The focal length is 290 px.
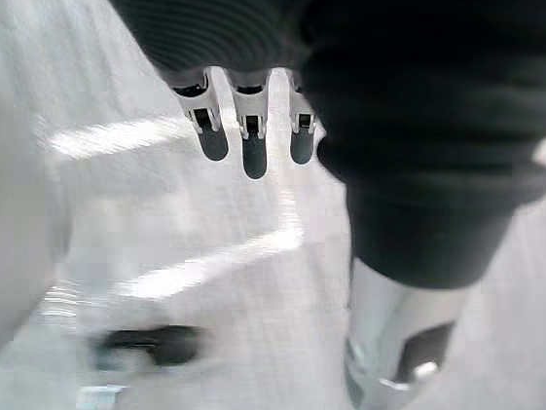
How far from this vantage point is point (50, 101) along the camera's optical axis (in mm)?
458

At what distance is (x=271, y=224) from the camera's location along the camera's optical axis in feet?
1.896

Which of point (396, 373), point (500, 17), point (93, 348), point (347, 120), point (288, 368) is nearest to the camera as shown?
point (500, 17)

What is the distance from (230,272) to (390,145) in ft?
1.666

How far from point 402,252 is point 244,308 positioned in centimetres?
51.9

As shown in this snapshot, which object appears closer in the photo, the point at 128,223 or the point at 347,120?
the point at 347,120

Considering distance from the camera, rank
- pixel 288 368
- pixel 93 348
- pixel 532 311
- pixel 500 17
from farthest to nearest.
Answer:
pixel 532 311 > pixel 288 368 > pixel 93 348 > pixel 500 17

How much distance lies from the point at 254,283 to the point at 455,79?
1.766 feet

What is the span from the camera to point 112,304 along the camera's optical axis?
1.520 feet

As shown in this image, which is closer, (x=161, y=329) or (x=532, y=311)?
(x=161, y=329)

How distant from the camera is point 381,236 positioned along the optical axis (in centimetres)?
7.0

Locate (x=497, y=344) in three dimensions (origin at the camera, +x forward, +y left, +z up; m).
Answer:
(0.852, -0.656, -0.406)

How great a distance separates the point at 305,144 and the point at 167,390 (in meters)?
0.506

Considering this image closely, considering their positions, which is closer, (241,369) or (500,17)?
(500,17)

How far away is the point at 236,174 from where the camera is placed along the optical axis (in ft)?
1.832

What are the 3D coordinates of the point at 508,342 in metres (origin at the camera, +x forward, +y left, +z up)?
(0.874, -0.706, -0.411)

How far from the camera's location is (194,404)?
0.499m

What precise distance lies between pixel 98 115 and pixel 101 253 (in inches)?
8.86

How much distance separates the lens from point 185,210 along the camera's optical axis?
1.702 feet

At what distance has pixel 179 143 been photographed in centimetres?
52.4

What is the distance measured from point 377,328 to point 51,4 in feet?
2.171

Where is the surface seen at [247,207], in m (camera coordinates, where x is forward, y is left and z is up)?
(0.562, 0.049, -0.005)

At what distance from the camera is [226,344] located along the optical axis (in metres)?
0.529
